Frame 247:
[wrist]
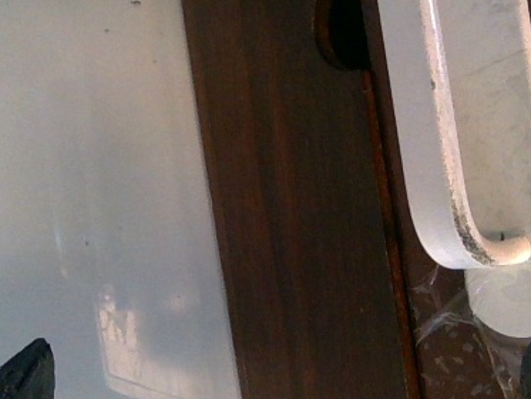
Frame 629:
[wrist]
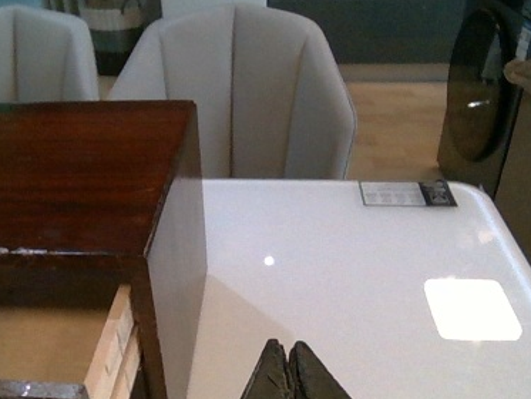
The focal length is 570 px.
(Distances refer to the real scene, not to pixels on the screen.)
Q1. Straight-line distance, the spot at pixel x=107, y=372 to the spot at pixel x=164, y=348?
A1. ~3.2 inches

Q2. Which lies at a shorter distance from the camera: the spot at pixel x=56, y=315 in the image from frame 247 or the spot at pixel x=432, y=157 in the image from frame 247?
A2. the spot at pixel x=432, y=157 in the image from frame 247

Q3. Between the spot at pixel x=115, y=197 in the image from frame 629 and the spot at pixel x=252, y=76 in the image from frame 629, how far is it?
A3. ~31.8 inches

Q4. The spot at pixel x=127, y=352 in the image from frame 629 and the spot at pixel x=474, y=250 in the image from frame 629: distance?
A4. ~20.8 inches

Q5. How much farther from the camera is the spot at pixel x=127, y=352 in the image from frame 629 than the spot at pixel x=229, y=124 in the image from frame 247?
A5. 3.6 inches

